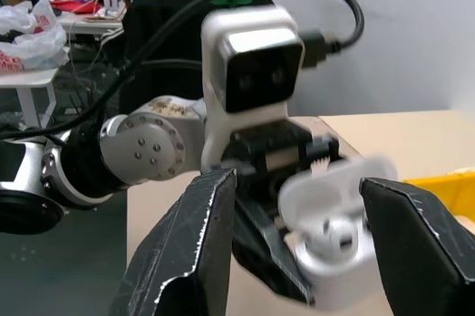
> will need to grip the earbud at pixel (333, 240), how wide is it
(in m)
0.018 meters
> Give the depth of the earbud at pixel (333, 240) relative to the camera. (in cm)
12.4 centimeters
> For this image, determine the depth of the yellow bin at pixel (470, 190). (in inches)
17.3 inches
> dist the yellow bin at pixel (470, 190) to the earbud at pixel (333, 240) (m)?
0.385 meters
